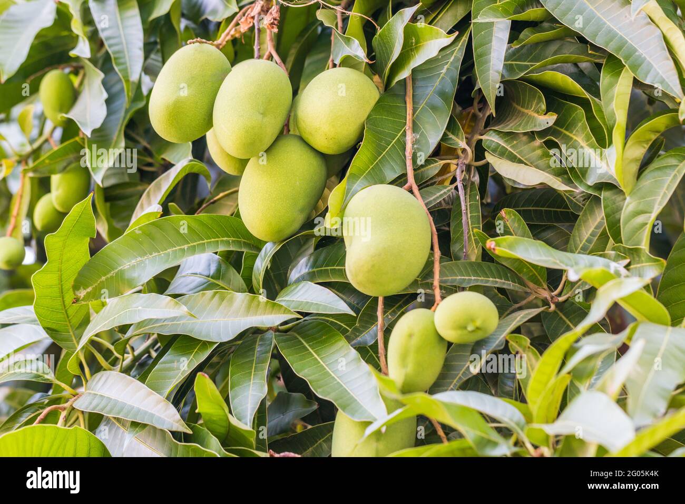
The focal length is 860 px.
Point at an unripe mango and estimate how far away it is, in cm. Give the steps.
Position in the image: (385, 240)
Opposite edges: (382, 294), (388, 185)
Span in pixels = sqrt((388 - 382)^2 + (294 - 185)^2) = 109 px
Actual span ≈ 9.3 cm
Depth = focal length * actual span / span in pixels = 860 * 9.3 / 109 = 73.4 cm
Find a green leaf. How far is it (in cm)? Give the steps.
Position in the image: (159, 252)
Opposite edges: (74, 280), (244, 224)
Span in pixels = sqrt((244 - 74)^2 + (280 - 224)^2) = 179 px
Actual span ≈ 17.5 cm
Depth = focal length * actual span / span in pixels = 860 * 17.5 / 179 = 84.1 cm
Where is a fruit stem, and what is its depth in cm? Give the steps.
Position in the image: (418, 194)
Opposite edges: (406, 79), (439, 303)
Span in pixels = sqrt((439 - 406)^2 + (303 - 79)^2) = 226 px
Actual span ≈ 21.3 cm
Depth = focal length * actual span / span in pixels = 860 * 21.3 / 226 = 81.1 cm
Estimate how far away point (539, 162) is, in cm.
81.7
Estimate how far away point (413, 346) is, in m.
0.714
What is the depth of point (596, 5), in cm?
78.6
